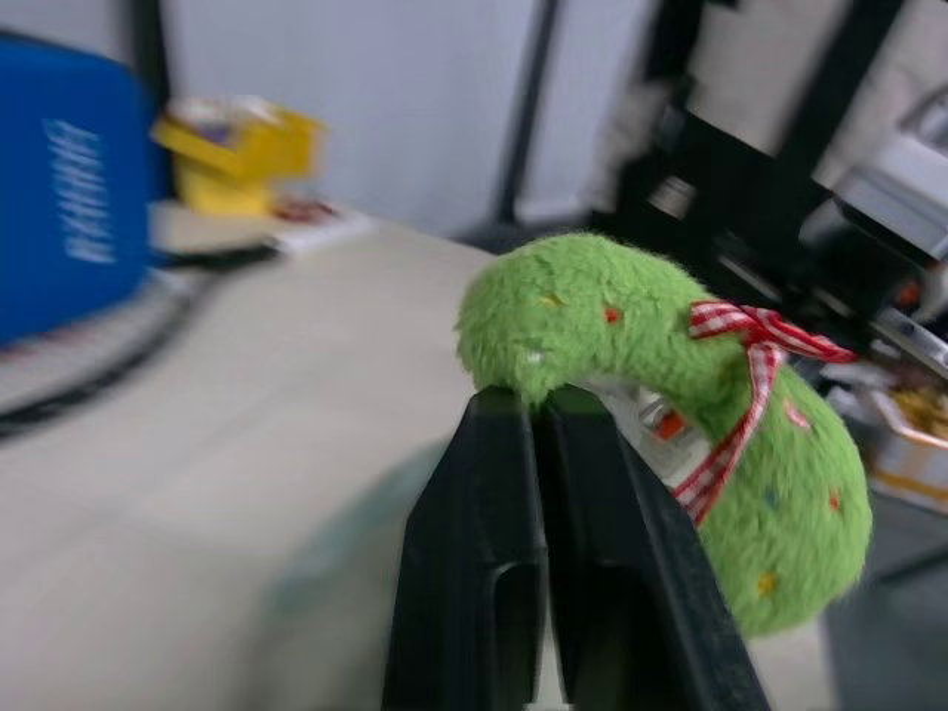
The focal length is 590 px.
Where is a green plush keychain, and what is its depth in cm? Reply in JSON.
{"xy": [573, 307], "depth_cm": 9.9}
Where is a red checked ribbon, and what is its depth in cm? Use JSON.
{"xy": [772, 336], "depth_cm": 10.7}
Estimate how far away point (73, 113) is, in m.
0.380
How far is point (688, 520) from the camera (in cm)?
6.5
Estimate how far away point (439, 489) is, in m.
0.069
